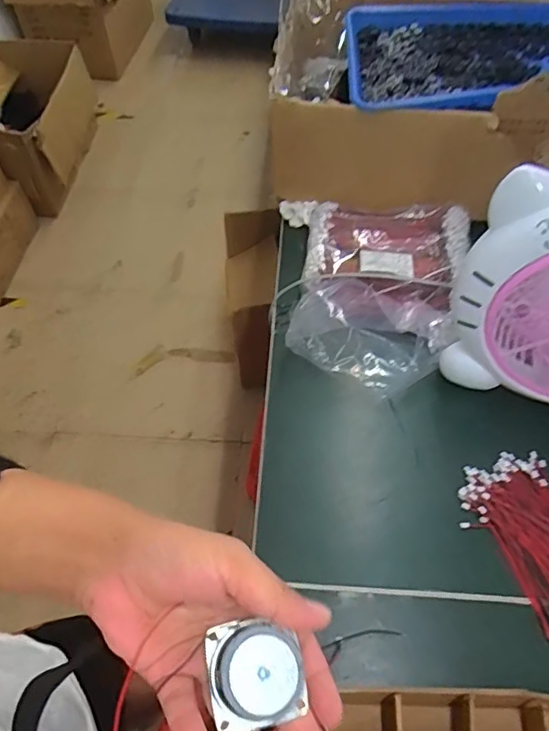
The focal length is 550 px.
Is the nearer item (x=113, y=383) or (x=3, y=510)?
(x=3, y=510)

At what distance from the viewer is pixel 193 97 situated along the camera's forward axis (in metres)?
1.935

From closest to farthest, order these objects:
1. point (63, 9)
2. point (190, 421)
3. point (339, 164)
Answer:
point (339, 164) → point (190, 421) → point (63, 9)

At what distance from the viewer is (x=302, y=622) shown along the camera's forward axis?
0.289 meters

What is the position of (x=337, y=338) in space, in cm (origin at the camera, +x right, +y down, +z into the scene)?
(7.7, -3.3, 66.7)

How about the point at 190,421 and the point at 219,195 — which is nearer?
the point at 190,421

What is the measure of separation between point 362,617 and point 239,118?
1771 millimetres

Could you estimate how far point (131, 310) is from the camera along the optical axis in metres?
1.602

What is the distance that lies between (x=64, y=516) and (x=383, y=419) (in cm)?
39.9

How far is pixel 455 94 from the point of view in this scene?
2.130 feet

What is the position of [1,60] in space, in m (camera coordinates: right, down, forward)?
(-0.829, -0.930, 1.658)

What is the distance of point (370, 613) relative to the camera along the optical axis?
0.502 m

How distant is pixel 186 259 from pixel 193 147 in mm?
462

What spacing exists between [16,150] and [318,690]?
1.630 metres

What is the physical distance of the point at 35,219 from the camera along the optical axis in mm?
1693

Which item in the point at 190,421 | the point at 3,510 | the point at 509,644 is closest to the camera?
the point at 3,510

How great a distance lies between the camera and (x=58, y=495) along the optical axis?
1.006ft

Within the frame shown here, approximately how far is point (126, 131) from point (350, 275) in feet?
5.138

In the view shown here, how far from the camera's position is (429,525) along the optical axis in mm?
553

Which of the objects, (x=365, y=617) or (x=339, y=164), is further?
(x=339, y=164)

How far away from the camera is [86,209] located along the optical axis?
5.776 ft

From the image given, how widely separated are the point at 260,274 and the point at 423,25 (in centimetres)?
78.5

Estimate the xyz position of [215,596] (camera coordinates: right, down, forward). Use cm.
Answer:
(-3.1, 12.4, 29.1)
